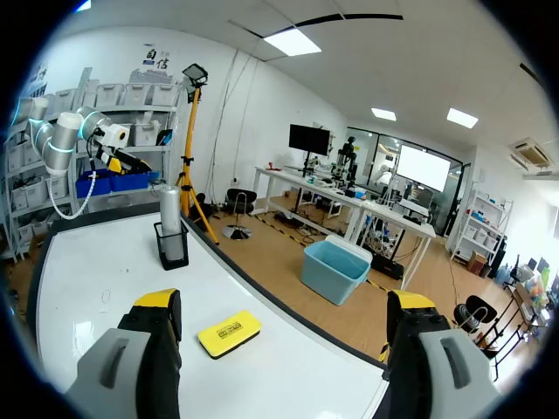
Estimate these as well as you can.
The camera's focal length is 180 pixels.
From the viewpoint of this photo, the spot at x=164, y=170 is 1.806 m away.
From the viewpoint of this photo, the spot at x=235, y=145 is 2.762 m away.
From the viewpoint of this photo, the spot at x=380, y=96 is 2.797 m away.
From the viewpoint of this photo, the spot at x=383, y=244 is 2.446 m away.
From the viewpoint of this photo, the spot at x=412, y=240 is 3.222 m away.
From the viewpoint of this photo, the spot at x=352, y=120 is 5.255 m away.
